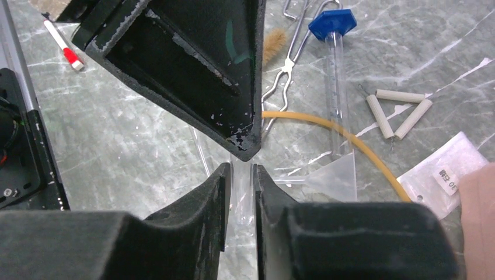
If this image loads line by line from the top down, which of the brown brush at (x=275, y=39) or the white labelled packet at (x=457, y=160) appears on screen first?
The brown brush.
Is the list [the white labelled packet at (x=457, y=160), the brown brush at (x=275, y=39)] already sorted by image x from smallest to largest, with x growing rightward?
No.
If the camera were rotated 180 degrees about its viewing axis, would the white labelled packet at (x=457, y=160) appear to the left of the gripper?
Yes.
